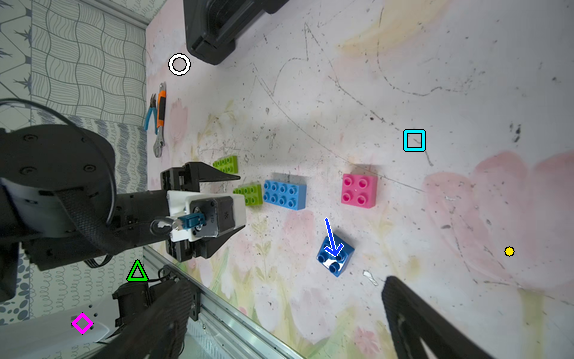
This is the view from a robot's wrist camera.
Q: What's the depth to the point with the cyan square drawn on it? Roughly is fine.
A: 198mm
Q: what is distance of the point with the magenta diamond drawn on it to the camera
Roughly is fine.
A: 356mm
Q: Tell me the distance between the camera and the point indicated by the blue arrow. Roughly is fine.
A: 229mm
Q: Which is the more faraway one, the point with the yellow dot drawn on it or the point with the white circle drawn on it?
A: The point with the white circle drawn on it
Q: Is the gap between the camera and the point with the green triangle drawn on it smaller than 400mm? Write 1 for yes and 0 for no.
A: 0
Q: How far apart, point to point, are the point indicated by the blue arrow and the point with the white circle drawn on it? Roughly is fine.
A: 572mm
